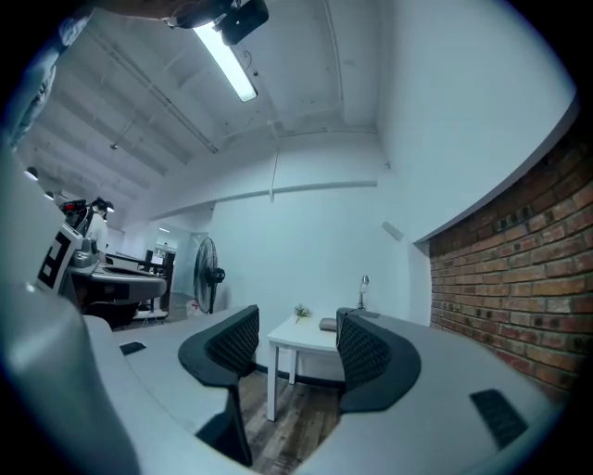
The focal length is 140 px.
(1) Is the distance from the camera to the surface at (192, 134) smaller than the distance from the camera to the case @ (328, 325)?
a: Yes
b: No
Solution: b
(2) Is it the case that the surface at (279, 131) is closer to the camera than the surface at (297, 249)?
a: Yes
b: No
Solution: b
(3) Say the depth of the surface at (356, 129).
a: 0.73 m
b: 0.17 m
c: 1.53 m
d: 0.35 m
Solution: c
